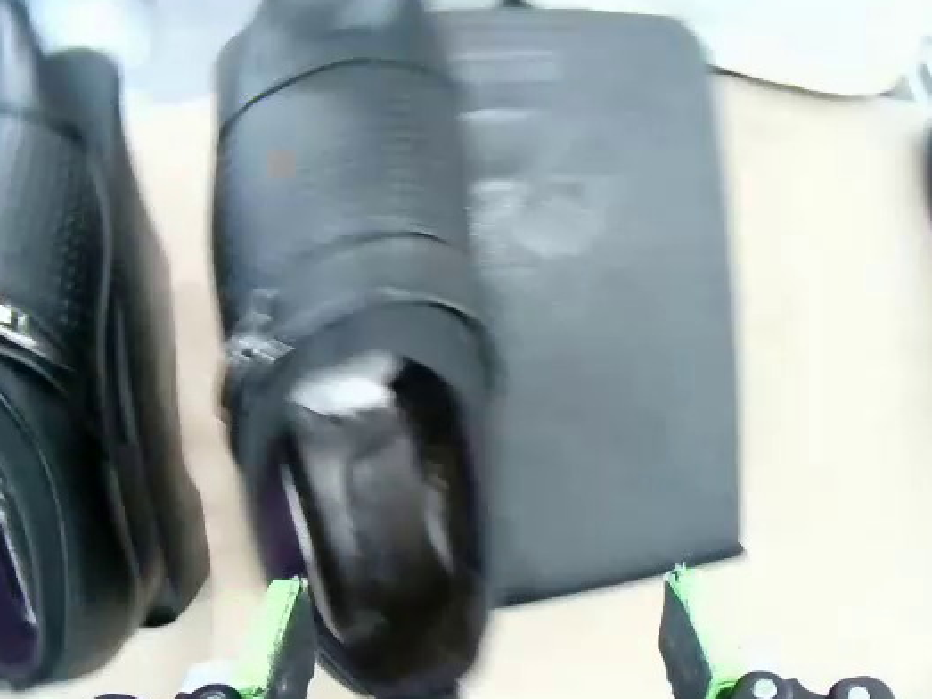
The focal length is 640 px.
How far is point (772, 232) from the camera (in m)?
0.37
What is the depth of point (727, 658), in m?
0.10
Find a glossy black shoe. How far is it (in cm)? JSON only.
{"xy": [360, 336], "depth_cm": 14.9}
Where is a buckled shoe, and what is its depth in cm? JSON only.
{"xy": [22, 336], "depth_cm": 16.0}
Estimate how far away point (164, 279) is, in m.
0.31
